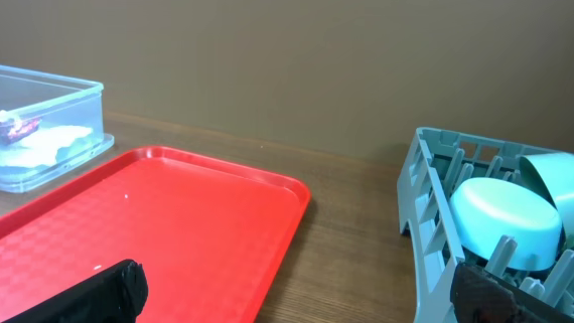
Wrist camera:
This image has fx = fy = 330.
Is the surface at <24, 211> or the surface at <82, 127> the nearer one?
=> the surface at <24, 211>
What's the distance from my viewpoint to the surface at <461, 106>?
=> 21.5 in
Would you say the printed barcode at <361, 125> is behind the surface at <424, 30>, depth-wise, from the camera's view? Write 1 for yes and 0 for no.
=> This image doesn't seem to have a printed barcode in it.
